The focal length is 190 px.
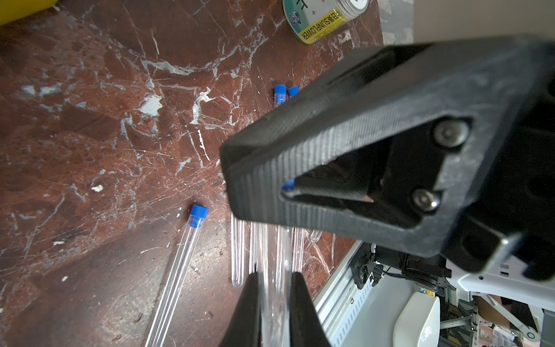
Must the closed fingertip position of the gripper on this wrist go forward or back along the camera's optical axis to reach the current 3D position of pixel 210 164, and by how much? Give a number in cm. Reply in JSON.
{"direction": "forward", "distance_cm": 11.8}

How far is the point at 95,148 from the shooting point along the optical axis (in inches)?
6.03

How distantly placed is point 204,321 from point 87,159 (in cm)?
18.6

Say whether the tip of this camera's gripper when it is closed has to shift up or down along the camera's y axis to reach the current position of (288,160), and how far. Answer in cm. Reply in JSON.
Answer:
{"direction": "up", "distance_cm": 5.3}

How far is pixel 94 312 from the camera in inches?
6.09

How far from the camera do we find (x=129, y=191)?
168 millimetres

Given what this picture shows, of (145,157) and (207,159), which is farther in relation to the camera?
(207,159)

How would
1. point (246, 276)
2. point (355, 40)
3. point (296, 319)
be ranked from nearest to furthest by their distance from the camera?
point (296, 319)
point (246, 276)
point (355, 40)

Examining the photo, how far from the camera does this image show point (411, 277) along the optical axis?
0.374m

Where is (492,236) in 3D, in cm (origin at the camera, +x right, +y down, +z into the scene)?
(6.6, 1.8, 5.9)

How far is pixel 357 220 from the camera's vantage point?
63 mm

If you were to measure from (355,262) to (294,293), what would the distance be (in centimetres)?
38.7

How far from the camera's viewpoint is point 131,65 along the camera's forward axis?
0.548 feet

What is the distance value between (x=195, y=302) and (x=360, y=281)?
0.347 m

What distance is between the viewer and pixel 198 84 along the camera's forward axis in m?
0.203

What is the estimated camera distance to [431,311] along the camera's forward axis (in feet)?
1.920

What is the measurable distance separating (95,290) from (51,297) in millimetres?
24

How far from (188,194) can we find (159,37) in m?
0.141

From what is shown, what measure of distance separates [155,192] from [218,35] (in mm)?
170

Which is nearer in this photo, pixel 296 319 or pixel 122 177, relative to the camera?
pixel 296 319

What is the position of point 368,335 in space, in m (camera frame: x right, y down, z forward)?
(0.220, 0.365, 0.465)

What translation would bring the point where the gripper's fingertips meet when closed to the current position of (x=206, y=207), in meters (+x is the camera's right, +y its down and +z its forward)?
(-0.076, -0.015, 0.116)

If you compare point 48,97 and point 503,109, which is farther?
point 48,97

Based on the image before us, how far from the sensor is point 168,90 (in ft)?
0.608

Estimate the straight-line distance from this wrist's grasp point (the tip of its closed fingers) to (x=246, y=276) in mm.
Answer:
171

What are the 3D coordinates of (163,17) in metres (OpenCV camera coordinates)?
(-0.106, -0.136, 0.182)

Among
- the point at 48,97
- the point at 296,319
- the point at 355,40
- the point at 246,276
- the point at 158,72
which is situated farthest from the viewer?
the point at 355,40
